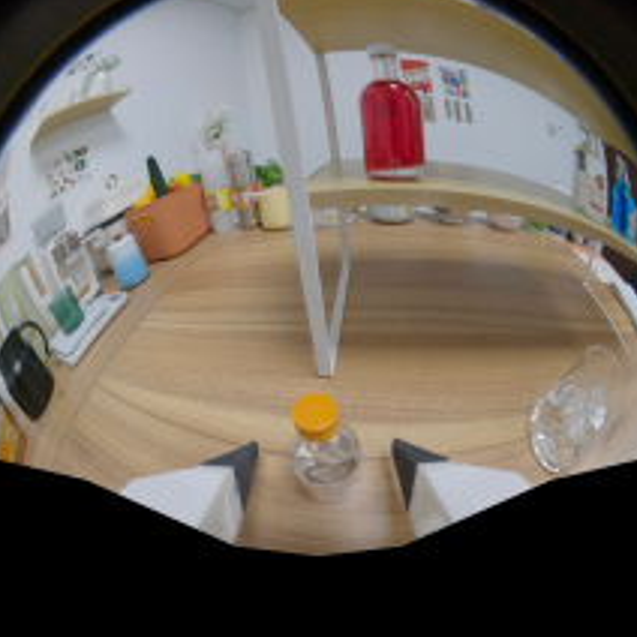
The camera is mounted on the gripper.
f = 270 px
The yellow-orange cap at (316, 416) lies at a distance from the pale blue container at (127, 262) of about 53.6 centimeters.
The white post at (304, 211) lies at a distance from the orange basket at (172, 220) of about 49.6 centimeters.
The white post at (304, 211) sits 13.8 centimeters from the camera.
